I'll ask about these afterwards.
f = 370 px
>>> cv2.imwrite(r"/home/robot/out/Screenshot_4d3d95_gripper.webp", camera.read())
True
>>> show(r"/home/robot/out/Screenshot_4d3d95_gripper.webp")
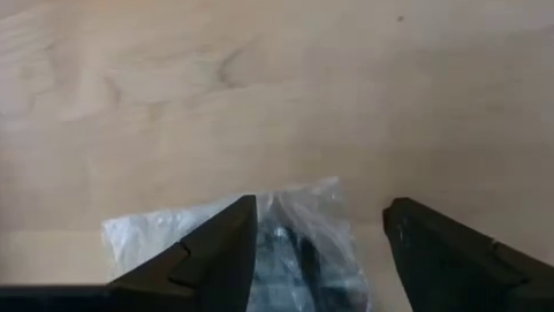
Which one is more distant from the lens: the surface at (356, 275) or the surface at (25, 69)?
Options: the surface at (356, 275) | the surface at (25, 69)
the surface at (25, 69)
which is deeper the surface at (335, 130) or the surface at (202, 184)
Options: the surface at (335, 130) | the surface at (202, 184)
the surface at (202, 184)
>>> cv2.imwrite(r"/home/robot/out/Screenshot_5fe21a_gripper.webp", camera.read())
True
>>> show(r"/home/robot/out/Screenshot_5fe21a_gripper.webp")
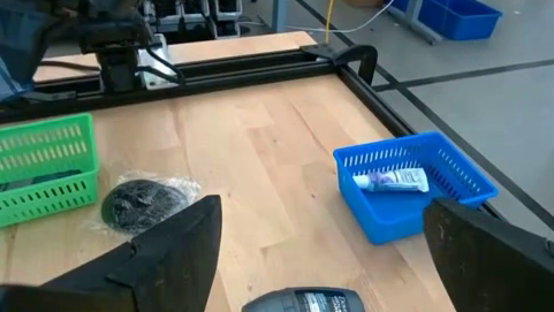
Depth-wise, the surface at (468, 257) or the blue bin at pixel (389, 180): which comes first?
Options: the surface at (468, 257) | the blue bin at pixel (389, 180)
the surface at (468, 257)
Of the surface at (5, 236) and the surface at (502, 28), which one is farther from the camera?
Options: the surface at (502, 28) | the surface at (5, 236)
the surface at (502, 28)
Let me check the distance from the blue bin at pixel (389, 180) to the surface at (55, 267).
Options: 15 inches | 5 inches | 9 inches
15 inches
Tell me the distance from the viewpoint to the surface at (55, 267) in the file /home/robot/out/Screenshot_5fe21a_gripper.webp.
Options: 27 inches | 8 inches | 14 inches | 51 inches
14 inches
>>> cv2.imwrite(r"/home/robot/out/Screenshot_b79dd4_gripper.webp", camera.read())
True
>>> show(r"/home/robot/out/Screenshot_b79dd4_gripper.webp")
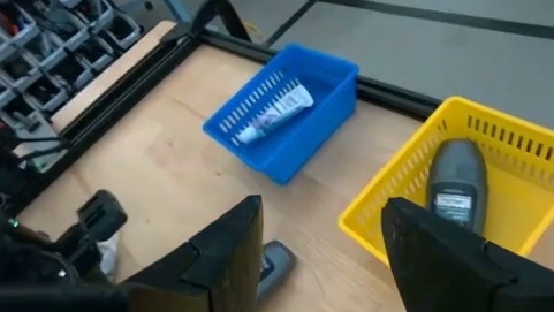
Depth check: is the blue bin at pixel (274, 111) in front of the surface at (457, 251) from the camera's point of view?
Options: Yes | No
No
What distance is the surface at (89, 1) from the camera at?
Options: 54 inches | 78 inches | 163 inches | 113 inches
78 inches
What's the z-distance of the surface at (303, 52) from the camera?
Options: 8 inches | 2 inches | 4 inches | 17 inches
17 inches
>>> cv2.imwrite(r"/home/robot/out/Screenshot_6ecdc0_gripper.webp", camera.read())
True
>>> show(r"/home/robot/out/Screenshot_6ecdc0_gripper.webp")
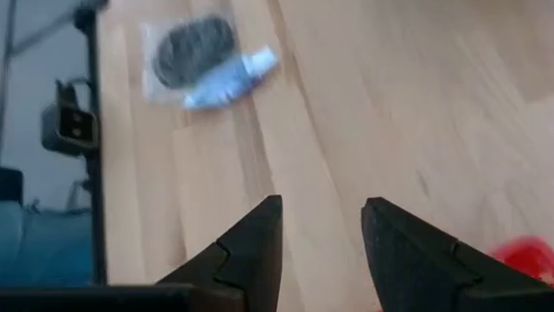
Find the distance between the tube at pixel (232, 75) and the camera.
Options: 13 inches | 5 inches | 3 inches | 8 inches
13 inches
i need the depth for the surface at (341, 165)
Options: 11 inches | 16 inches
11 inches
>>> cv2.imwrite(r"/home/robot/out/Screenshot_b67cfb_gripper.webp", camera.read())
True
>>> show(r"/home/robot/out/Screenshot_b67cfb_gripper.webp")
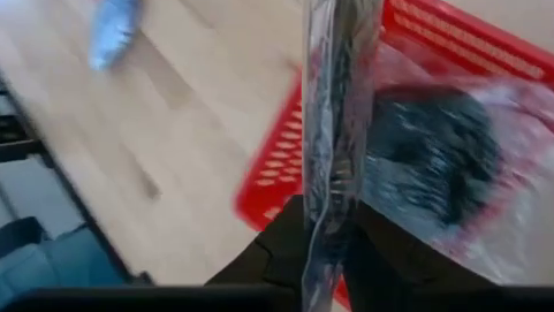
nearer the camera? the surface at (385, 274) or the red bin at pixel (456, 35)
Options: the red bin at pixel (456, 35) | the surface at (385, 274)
the surface at (385, 274)
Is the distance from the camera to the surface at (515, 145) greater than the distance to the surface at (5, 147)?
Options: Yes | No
No
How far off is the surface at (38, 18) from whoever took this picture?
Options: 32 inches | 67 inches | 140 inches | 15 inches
15 inches
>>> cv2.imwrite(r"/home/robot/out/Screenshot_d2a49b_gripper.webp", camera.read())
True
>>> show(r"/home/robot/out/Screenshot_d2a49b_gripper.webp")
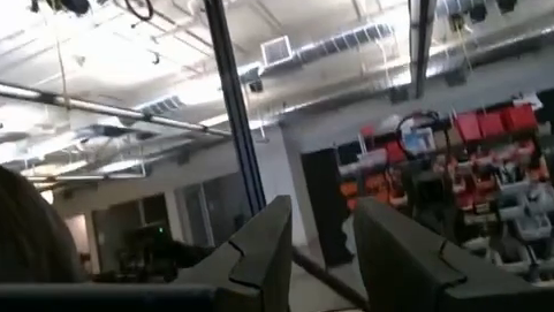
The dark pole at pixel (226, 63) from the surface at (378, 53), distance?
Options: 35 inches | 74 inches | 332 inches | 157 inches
157 inches
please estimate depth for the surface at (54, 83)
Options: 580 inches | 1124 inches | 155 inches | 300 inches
155 inches
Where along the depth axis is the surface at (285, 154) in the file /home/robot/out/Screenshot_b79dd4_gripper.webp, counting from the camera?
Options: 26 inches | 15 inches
15 inches
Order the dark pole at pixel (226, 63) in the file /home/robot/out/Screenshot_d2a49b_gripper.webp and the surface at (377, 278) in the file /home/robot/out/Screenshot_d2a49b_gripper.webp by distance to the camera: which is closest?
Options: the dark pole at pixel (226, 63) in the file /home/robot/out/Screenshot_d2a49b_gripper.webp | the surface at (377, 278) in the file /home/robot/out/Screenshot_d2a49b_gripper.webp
the surface at (377, 278) in the file /home/robot/out/Screenshot_d2a49b_gripper.webp
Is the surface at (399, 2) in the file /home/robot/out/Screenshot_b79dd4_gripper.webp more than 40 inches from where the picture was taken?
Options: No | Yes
Yes
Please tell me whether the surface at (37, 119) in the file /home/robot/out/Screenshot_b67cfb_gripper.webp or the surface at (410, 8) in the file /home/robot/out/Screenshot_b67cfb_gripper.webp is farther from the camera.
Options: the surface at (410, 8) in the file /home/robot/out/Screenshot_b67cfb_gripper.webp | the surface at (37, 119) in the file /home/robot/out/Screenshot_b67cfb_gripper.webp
the surface at (37, 119) in the file /home/robot/out/Screenshot_b67cfb_gripper.webp
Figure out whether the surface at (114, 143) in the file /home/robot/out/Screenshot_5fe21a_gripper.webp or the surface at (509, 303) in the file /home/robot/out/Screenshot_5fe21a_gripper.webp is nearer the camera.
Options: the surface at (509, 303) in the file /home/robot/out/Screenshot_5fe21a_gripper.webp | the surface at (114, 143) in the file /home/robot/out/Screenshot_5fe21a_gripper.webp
the surface at (509, 303) in the file /home/robot/out/Screenshot_5fe21a_gripper.webp
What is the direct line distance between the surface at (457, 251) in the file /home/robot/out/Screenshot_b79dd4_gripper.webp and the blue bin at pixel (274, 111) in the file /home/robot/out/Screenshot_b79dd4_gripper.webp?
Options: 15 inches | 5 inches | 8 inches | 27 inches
15 inches
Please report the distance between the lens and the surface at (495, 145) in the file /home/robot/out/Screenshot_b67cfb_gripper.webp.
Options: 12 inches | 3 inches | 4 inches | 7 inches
7 inches
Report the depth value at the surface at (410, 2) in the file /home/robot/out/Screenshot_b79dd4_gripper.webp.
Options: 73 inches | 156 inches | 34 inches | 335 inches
73 inches
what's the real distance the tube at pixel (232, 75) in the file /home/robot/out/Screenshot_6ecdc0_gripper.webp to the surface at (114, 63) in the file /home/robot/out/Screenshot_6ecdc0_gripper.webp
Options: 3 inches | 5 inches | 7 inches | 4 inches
7 inches
